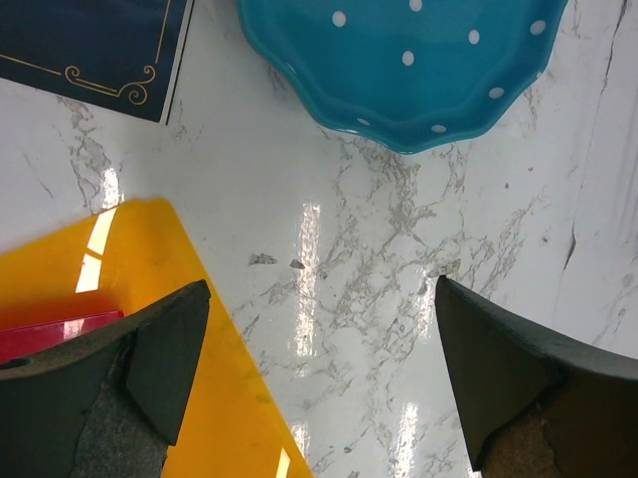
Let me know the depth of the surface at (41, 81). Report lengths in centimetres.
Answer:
15.9 centimetres.
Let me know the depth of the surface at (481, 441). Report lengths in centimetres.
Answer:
10.4 centimetres.
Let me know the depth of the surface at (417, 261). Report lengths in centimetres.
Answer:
26.1 centimetres.
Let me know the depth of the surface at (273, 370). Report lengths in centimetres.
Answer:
24.6 centimetres.
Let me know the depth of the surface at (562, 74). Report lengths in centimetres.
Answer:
26.2 centimetres.
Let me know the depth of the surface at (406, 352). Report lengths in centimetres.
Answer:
27.6 centimetres.
